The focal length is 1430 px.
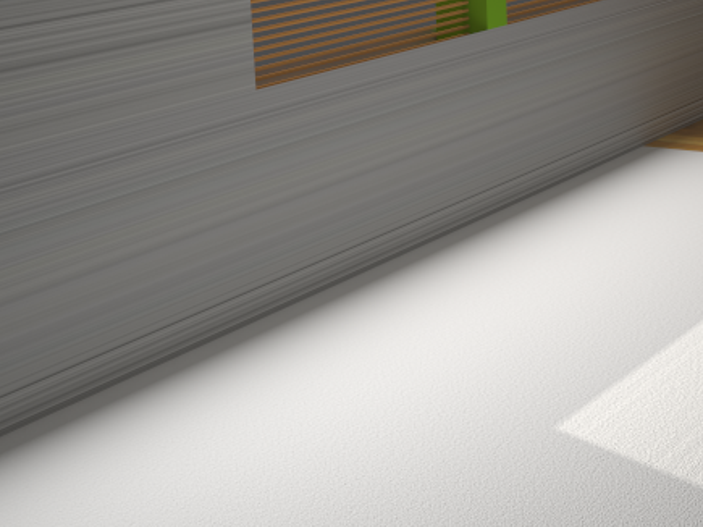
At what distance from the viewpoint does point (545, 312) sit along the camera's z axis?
413cm

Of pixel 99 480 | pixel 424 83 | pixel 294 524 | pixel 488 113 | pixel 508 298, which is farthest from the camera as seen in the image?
pixel 488 113

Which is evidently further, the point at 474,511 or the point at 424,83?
the point at 424,83

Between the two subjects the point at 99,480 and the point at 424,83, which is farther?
the point at 424,83

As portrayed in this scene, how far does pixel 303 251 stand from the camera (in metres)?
4.30

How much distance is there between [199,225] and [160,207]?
0.55 feet

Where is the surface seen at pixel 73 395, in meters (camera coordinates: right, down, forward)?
(-0.69, 0.32, 3.62)

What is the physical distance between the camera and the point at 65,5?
340 cm

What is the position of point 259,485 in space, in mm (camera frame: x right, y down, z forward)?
(-198, 468, 3145)

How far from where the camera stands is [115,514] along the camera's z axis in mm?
3041

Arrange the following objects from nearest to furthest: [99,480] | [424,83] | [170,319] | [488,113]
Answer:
[99,480], [170,319], [424,83], [488,113]

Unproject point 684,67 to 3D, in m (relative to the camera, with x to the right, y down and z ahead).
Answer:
(1.48, -0.87, 6.37)

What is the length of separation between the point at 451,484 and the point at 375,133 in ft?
5.46

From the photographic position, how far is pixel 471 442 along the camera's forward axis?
10.9 ft

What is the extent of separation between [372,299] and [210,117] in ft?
2.60

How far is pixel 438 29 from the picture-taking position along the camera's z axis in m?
5.11

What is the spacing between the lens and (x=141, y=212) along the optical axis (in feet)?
12.2

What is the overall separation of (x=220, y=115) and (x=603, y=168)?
229 cm

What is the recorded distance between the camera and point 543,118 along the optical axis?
5397mm

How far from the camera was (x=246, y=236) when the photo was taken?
4.08 meters

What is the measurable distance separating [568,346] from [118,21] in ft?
4.76

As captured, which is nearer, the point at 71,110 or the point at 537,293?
the point at 71,110

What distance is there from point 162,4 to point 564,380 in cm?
140
